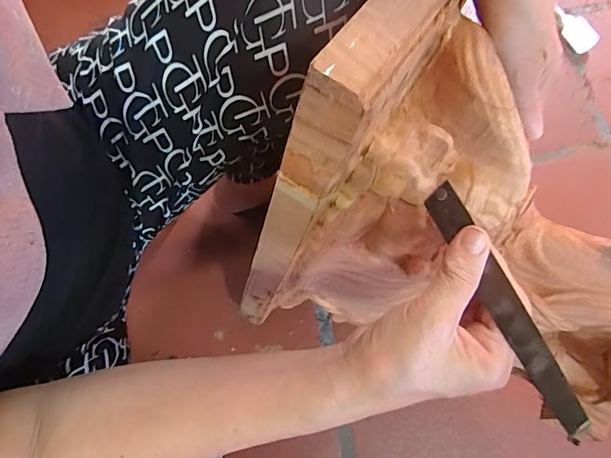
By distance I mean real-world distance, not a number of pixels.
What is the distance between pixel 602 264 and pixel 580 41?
607 millimetres

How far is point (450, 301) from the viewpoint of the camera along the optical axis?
218mm

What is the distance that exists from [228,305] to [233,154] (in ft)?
1.002

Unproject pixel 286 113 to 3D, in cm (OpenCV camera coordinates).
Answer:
(-1.5, -9.1, 33.4)

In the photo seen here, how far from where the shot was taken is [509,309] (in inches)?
8.88

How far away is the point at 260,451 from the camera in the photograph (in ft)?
1.848

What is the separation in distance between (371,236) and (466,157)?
91 mm

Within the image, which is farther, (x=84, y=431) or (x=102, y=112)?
(x=102, y=112)

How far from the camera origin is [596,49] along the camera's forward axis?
742 millimetres

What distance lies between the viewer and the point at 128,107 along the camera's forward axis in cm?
34.2

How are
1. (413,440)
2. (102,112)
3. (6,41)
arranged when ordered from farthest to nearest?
1. (413,440)
2. (102,112)
3. (6,41)

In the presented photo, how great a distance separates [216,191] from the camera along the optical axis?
1.943ft

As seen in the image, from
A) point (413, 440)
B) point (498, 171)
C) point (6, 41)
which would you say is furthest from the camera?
point (413, 440)

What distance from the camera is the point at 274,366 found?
0.837 ft

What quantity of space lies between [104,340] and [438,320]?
1.008 feet

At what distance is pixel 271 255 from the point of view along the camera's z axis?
1.238 ft

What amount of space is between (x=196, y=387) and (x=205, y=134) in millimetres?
197

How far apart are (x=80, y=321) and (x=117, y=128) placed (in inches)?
6.34

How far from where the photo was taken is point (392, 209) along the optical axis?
299mm

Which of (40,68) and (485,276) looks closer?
(40,68)

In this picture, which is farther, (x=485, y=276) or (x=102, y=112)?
(x=102, y=112)

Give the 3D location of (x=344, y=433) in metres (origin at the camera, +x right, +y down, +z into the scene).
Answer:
(0.053, 0.277, 0.576)

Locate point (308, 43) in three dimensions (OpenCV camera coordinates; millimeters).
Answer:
(2, -127, 290)
